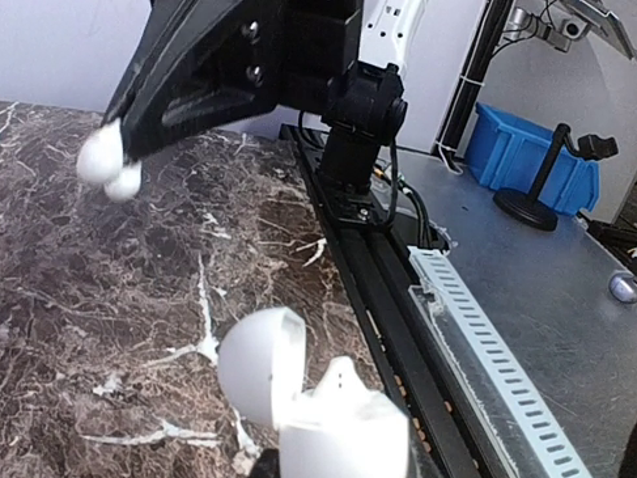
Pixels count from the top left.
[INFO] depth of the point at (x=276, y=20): 0.161 m
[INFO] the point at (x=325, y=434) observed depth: 0.069 m
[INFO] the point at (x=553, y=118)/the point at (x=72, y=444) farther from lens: The point at (x=553, y=118)
